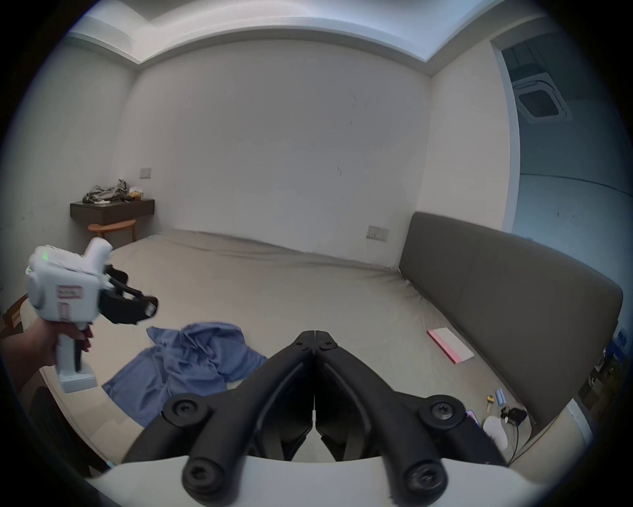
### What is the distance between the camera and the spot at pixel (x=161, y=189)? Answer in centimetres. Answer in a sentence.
The range from the camera to the spot at pixel (x=161, y=189) is 124.3 cm.

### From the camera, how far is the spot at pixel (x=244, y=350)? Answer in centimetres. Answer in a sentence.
In camera coordinates, the spot at pixel (x=244, y=350) has a depth of 41.3 cm.

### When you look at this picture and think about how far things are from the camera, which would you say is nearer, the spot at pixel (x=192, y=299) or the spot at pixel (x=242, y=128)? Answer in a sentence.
Comparing the spot at pixel (x=192, y=299) with the spot at pixel (x=242, y=128), the nearer to the camera is the spot at pixel (x=192, y=299).

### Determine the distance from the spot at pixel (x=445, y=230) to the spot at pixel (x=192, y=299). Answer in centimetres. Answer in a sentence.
A string stretched from the spot at pixel (x=445, y=230) to the spot at pixel (x=192, y=299) would measure 132.0 cm.

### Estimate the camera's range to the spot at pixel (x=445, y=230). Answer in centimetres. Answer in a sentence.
The camera depth at the spot at pixel (x=445, y=230) is 93.2 cm.

